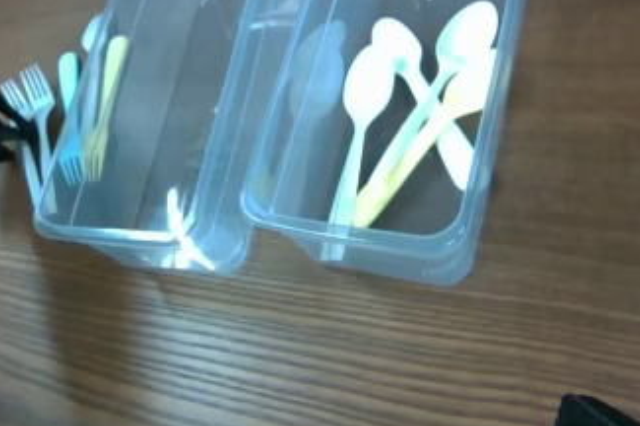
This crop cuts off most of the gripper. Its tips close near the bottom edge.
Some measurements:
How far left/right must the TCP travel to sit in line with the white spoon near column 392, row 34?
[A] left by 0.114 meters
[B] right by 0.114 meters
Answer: B
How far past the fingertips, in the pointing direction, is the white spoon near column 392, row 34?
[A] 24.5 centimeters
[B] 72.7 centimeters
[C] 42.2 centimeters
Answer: C
